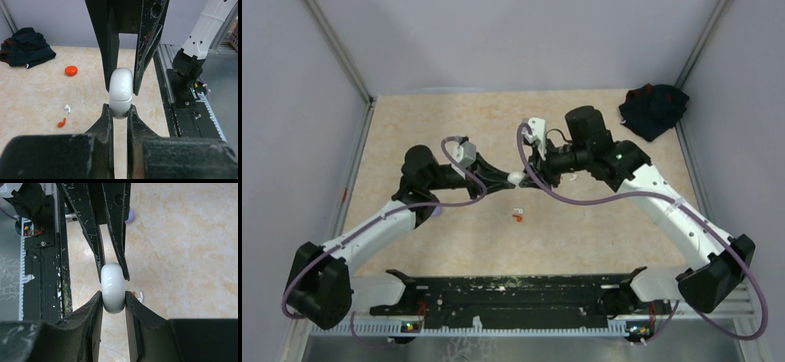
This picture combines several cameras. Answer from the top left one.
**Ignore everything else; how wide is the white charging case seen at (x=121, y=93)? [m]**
Around 0.020m, I'd say.

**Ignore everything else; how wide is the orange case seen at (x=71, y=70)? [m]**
Around 0.048m, I'd say.

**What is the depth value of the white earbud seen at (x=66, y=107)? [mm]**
It's roughly 458mm from the lens.

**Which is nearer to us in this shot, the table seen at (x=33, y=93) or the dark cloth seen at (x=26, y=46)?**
I'd say the table.

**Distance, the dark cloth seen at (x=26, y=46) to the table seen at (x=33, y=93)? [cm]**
Straight line: 24.3cm.

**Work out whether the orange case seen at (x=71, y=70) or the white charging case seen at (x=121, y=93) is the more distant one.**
Farther: the orange case

